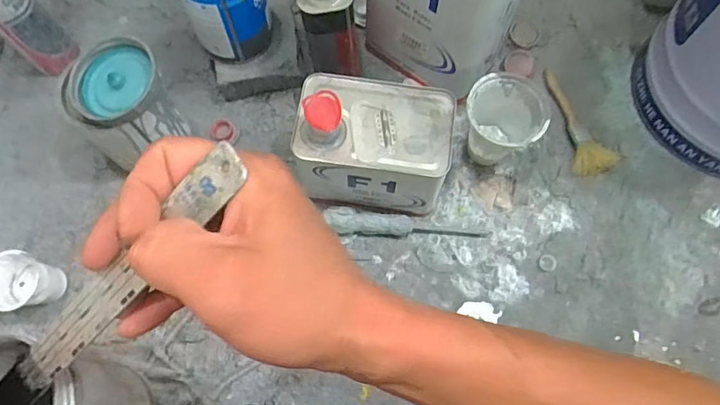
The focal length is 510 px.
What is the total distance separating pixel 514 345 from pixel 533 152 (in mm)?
500

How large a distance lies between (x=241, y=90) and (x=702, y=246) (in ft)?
2.048

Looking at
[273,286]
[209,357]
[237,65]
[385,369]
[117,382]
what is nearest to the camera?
[273,286]

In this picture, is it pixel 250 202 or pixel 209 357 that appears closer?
pixel 250 202

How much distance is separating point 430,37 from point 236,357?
1.449ft

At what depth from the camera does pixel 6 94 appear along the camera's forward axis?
0.731m

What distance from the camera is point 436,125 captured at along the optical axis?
55.1 centimetres

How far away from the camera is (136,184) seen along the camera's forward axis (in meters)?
0.213

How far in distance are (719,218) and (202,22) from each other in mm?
674

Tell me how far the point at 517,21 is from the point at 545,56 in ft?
0.213

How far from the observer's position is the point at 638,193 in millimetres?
658

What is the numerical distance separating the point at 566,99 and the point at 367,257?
345 mm

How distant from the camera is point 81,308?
243 millimetres

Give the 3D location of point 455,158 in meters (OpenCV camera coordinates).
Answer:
(0.125, -0.058, 0.676)

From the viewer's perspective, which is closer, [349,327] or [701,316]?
[349,327]

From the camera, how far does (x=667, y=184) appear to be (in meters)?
0.662

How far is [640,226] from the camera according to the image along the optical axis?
2.114 ft

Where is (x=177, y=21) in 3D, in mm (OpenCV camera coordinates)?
(-270, -267, 758)

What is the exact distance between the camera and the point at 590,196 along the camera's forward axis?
25.90 inches

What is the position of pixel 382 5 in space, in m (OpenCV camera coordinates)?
(0.027, -0.241, 0.629)

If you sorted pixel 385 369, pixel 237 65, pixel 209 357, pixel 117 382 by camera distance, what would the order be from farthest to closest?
1. pixel 237 65
2. pixel 209 357
3. pixel 117 382
4. pixel 385 369

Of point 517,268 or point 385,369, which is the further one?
point 517,268

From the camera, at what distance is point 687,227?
0.640 metres
